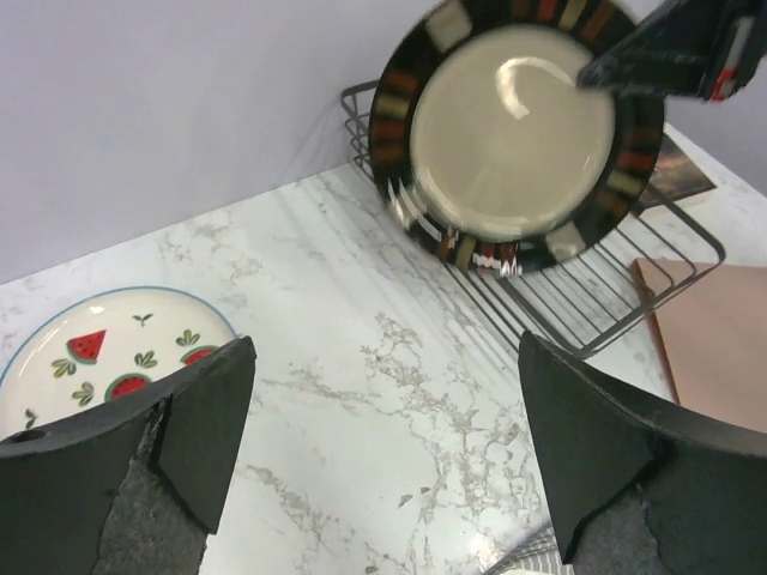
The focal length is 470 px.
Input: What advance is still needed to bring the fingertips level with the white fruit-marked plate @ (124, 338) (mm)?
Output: 173 millimeters
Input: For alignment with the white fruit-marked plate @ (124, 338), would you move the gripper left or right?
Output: left
